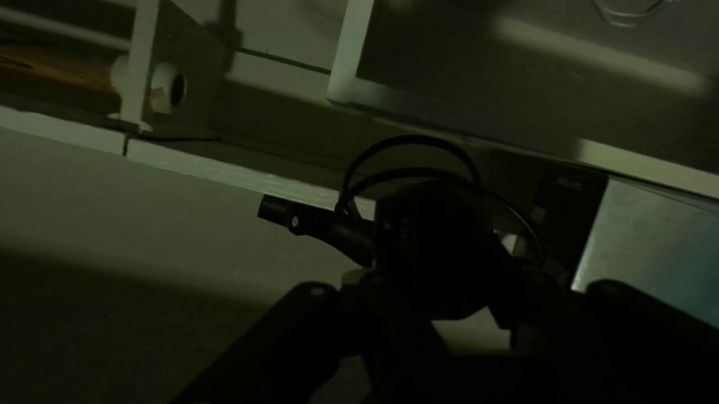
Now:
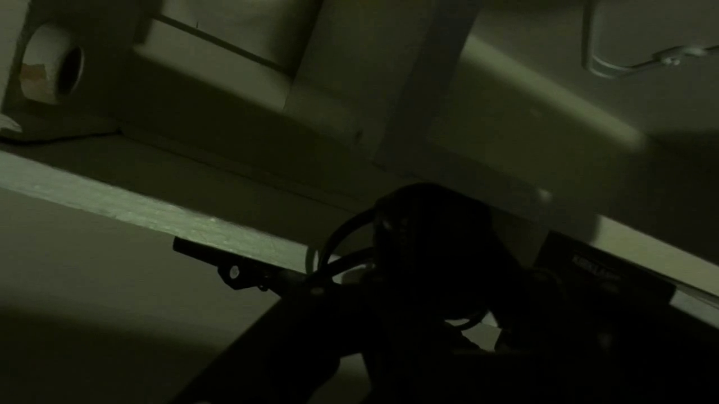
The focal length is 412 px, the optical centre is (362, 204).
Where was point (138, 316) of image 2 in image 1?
hidden
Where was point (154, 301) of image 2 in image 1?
hidden
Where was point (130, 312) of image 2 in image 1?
hidden
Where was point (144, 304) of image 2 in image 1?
hidden
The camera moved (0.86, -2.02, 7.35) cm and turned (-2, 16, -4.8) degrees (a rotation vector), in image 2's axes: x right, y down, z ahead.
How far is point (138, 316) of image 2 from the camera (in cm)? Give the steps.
Same point in image 1: hidden, so can't triangulate
Estimated depth ≈ 54.2 cm
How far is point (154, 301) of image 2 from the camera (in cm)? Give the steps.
Same point in image 1: hidden, so can't triangulate
Estimated depth ≈ 54.2 cm
